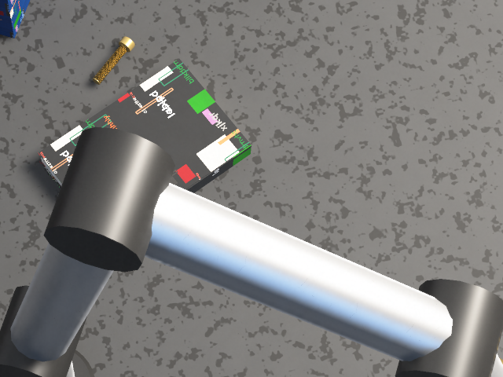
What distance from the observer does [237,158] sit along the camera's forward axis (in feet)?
6.061

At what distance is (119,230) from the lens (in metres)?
1.182

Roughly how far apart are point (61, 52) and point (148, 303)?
296 millimetres

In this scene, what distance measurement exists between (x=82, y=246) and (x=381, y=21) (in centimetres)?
79.6

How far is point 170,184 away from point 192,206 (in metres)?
0.022

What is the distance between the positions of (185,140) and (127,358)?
23.5 centimetres

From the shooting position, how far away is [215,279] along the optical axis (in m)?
1.251

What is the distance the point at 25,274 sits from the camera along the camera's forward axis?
1804 millimetres

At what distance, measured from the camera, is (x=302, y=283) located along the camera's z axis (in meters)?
1.268

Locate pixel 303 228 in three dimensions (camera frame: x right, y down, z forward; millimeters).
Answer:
(54, 41, 1835)

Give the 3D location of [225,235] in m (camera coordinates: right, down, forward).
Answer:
(-0.018, 0.032, 1.236)

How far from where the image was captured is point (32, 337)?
1.492 meters

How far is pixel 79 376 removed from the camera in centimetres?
172.9

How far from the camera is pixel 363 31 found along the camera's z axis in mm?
1924

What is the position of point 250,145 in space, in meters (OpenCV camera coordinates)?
(-0.001, -0.044, 1.843)

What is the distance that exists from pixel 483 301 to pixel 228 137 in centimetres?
55.5

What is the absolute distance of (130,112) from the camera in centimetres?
185.1

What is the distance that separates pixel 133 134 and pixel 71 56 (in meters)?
0.712
